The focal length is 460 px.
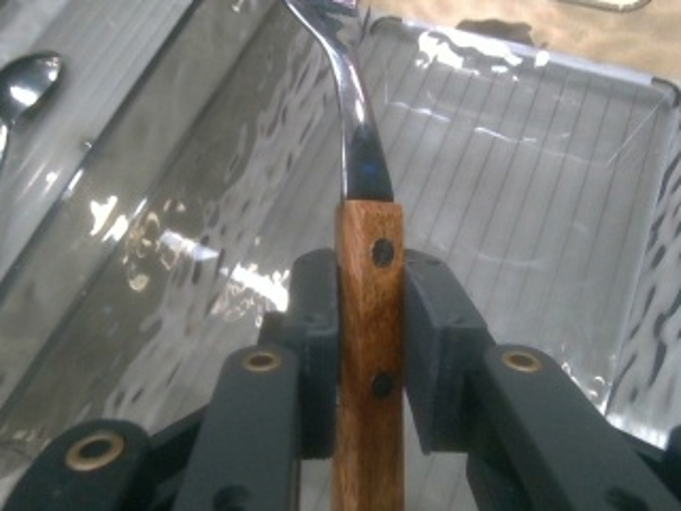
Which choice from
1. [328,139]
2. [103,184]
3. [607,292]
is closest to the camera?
[103,184]

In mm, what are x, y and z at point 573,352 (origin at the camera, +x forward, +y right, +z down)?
(174, 86, 36)

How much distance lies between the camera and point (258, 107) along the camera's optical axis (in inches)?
6.51

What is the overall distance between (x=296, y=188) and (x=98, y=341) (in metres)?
0.108

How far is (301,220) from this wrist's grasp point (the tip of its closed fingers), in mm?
93

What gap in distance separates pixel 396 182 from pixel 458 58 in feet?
0.261

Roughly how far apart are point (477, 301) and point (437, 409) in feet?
0.382

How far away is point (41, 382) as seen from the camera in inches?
4.38

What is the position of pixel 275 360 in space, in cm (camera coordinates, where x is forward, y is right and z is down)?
(6.8, -1.0, 1.6)

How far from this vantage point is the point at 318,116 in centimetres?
21.7

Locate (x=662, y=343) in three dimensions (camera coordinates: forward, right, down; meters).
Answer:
(0.145, 0.100, 0.027)

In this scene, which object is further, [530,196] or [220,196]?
[530,196]

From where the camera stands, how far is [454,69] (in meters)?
0.231

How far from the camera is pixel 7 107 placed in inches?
9.17

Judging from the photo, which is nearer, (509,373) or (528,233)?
(509,373)

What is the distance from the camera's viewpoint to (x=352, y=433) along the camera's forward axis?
84 millimetres

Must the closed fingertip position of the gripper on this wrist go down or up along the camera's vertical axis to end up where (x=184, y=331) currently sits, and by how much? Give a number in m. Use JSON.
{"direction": "down", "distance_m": 0.022}

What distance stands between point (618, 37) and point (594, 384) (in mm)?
153

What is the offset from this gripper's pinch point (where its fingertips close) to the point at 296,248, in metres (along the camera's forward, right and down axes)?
(0.083, -0.024, -0.010)

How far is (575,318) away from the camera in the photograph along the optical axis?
17.9 centimetres

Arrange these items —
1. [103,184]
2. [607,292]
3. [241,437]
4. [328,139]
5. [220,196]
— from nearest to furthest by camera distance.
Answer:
[241,437], [103,184], [220,196], [607,292], [328,139]

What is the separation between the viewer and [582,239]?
19.1cm

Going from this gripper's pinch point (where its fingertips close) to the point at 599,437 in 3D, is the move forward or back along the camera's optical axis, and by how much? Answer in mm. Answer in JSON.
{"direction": "back", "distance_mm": 58}

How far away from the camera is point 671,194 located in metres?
0.183

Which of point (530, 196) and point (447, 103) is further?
point (447, 103)

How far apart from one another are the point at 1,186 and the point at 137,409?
0.464ft

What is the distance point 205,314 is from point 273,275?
3.1 cm
